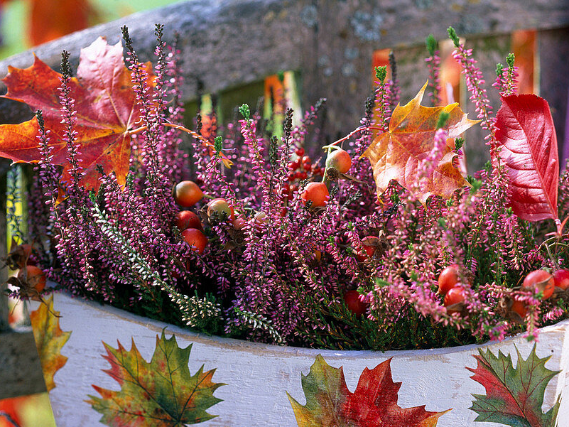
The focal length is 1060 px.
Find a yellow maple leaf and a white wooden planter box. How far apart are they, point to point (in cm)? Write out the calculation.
Yellow maple leaf: pixel (415, 149), depth ≈ 70.1 cm
White wooden planter box: pixel (346, 413), depth ≈ 73.1 cm
Difference across the image ≈ 18.4 cm
Depth difference = 73.1 − 70.1 = 3.0 cm
Distance = √(difference across the image² + depth difference²) = √(18.4² + 3.0²) = 18.6 cm
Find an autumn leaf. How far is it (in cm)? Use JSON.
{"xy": [89, 117], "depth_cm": 75.8}
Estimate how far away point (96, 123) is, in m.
0.756
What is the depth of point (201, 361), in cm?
76.4
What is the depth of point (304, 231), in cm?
71.7
